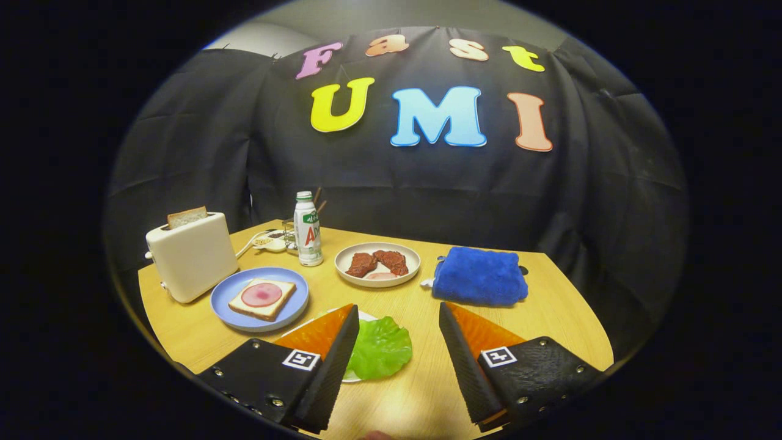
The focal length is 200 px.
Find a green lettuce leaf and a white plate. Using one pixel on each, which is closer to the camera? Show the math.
Green lettuce leaf: pixel (381, 355), depth ≈ 18.8 cm
White plate: pixel (343, 258), depth ≈ 48.4 cm
Comparison: 18.8 < 48.4
Closer: green lettuce leaf
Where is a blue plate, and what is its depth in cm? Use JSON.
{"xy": [300, 295], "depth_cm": 30.9}
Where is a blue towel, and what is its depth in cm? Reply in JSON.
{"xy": [479, 280], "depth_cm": 32.3}
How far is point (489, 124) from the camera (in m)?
0.571
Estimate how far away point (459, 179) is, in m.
0.652
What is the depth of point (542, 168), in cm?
56.4
